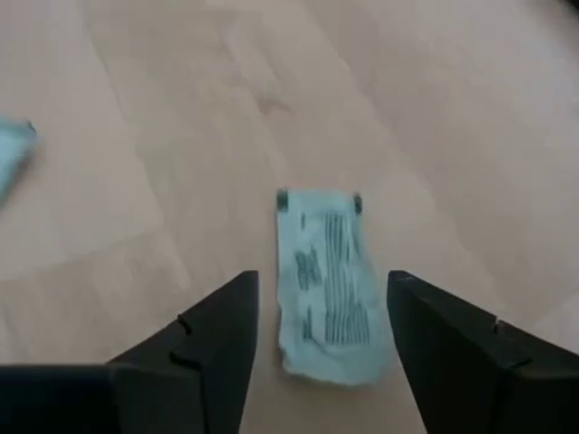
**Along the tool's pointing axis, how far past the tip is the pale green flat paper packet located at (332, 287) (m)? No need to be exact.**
0.01 m.

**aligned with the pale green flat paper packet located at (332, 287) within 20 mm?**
Yes.

